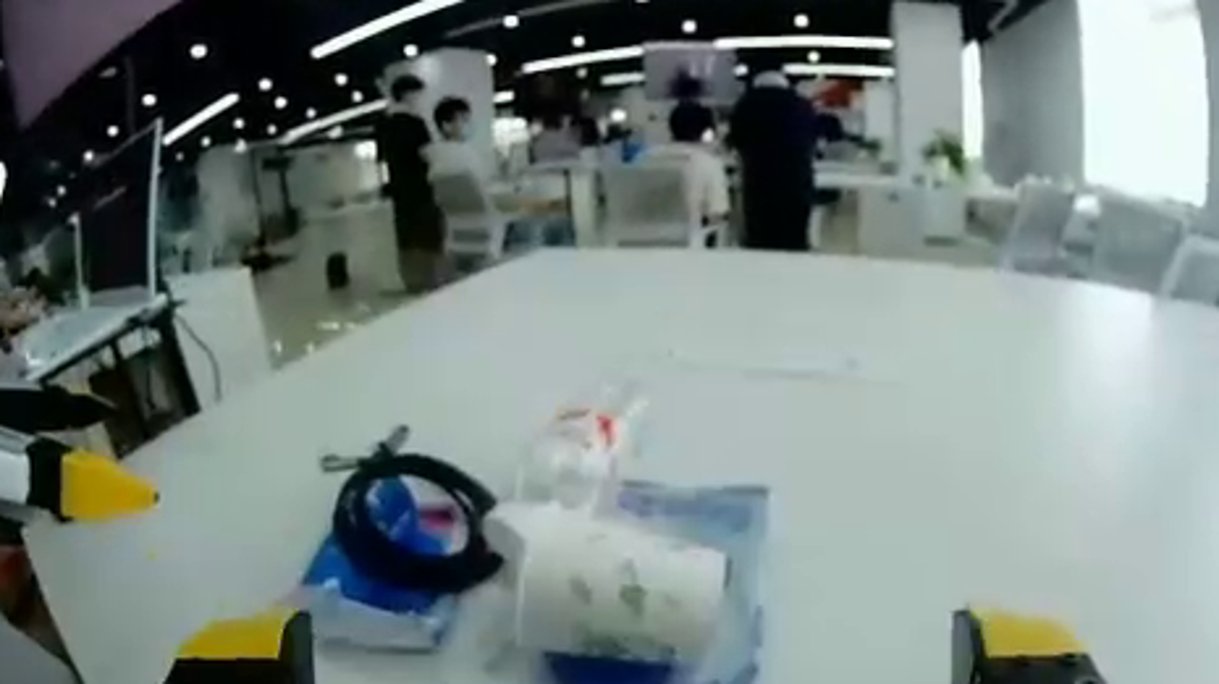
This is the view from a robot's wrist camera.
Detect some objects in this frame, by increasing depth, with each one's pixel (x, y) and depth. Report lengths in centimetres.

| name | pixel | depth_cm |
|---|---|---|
| white paper roll | [585, 585] | 20.8 |
| blue plastic package | [344, 604] | 23.9 |
| black coiled cable | [355, 533] | 28.5 |
| clear plastic bag | [583, 452] | 34.7 |
| white chair | [1034, 239] | 197.5 |
| white chair | [646, 203] | 258.9 |
| green potted plant | [942, 155] | 268.2 |
| white chair | [475, 229] | 290.1 |

